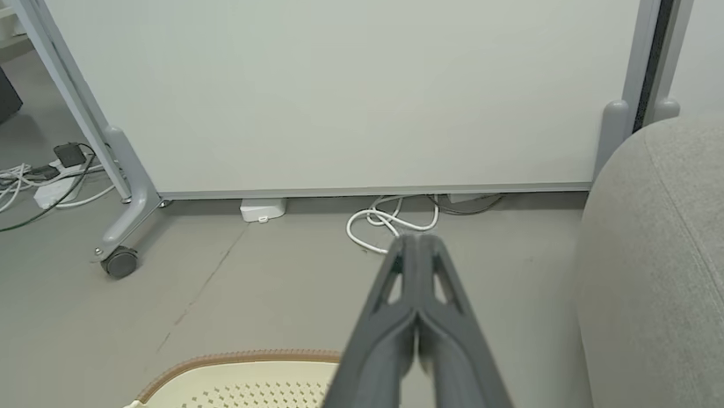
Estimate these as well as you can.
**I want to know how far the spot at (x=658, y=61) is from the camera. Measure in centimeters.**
That's 62 centimeters.

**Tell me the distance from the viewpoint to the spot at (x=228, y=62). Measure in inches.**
It's roughly 30 inches from the lens.

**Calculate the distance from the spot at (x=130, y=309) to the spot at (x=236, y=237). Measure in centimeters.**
About 23 centimeters apart.

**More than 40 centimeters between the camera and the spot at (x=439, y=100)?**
Yes.

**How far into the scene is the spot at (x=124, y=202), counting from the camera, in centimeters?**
Around 114 centimeters.

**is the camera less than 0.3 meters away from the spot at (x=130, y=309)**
No.

